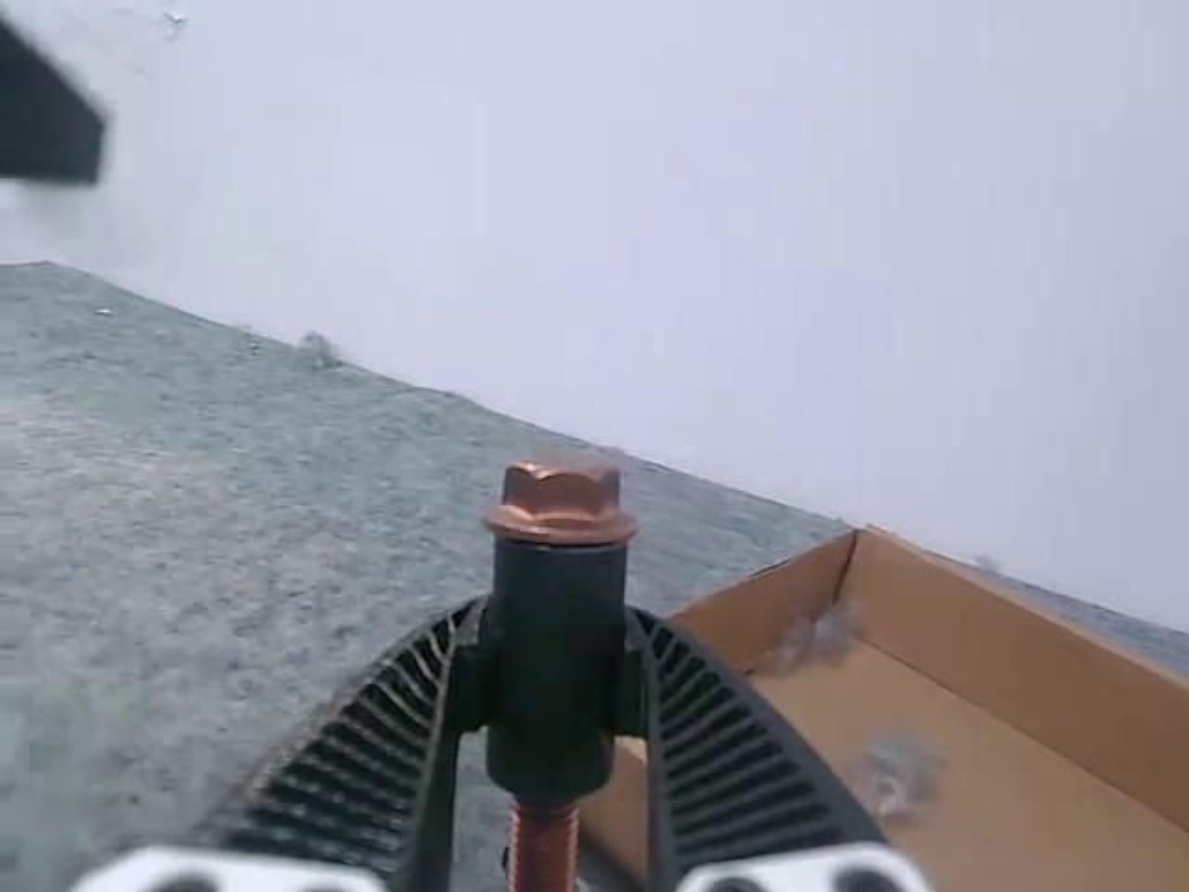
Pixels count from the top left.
(1) Checking: how far is the sleeve from my camera right now?
Solution: 11.6 centimeters
(2) How long is it, the sleeved bolt?
Solution: 1.7 centimeters
(3) How much is the width of the sleeved bolt?
Solution: 1.1 centimeters
